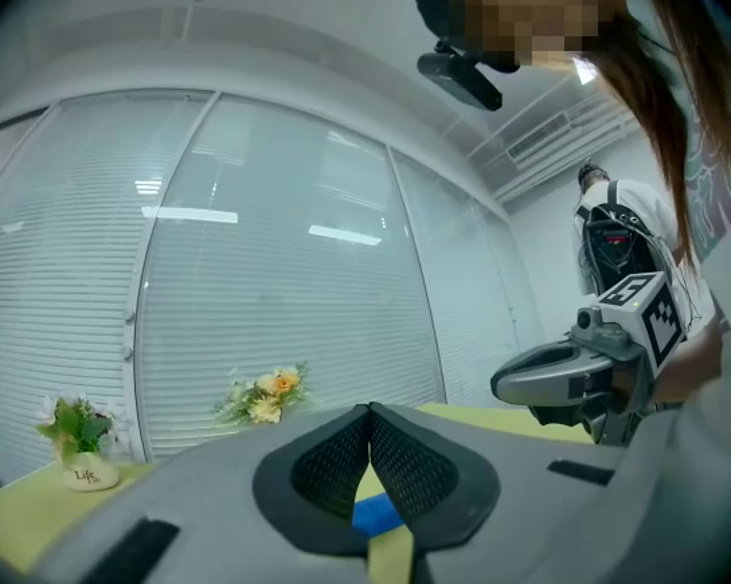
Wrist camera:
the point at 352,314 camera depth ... 0.708m
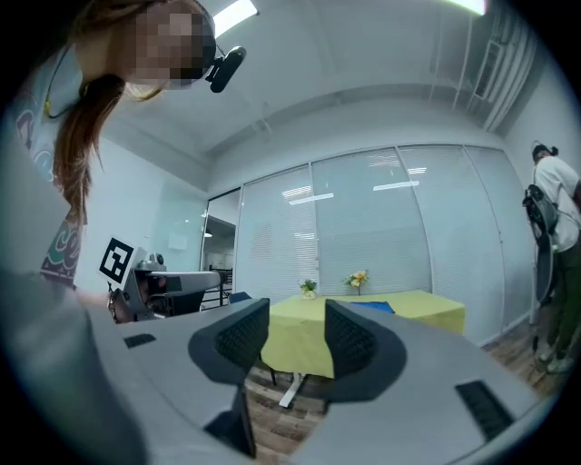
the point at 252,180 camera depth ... 1.928m
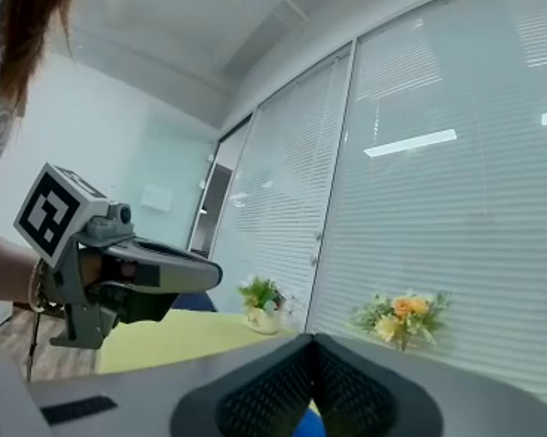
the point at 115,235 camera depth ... 0.200m
